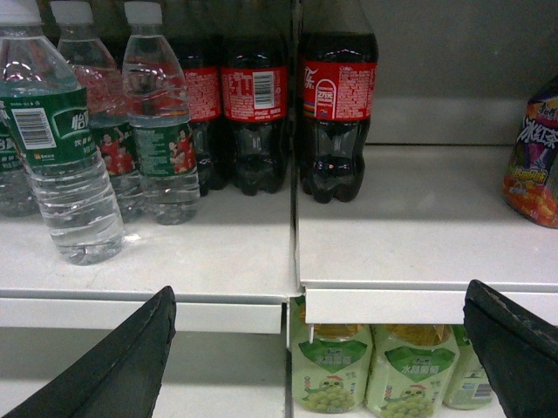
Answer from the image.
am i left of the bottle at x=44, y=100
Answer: no
